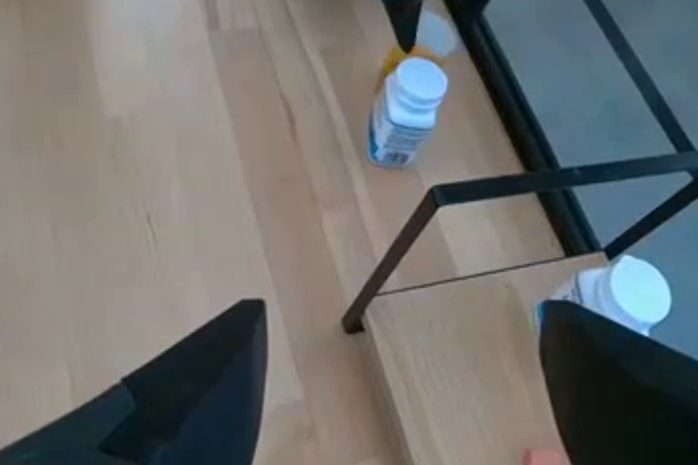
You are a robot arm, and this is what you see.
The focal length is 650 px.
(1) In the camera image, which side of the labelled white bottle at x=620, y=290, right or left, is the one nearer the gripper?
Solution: Left.
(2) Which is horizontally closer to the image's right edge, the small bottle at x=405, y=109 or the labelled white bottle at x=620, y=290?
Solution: The labelled white bottle.
